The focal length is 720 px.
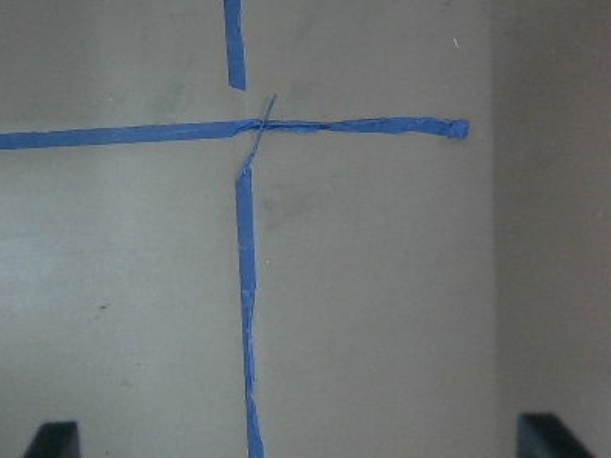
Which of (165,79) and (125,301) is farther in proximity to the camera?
(125,301)

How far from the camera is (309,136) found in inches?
16.84

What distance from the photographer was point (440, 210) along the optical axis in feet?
1.453

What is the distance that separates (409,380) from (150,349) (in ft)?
0.543

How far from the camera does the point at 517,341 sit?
46.5 cm

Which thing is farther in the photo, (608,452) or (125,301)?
(608,452)

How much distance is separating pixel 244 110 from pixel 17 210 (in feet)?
0.505

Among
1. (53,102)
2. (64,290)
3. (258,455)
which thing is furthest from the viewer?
(258,455)

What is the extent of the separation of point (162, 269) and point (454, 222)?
18.1cm

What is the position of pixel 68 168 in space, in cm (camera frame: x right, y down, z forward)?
(-14.4, -3.6, 42.5)

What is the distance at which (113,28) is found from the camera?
1.332 ft

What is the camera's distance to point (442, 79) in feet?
1.389

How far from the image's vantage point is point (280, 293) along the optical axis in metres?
0.451

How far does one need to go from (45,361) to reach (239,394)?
0.127 m

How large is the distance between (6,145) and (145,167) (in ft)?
0.282

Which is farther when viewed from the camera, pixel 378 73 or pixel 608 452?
pixel 608 452

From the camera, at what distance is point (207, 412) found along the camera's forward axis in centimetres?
46.9

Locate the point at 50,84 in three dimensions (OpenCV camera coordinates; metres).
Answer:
(-0.152, -0.086, 0.412)

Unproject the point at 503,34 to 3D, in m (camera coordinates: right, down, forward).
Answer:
(0.114, -0.112, 0.418)

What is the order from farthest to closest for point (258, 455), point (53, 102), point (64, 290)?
1. point (258, 455)
2. point (64, 290)
3. point (53, 102)

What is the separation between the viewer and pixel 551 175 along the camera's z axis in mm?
440

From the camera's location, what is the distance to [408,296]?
0.455 metres

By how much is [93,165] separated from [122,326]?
104mm
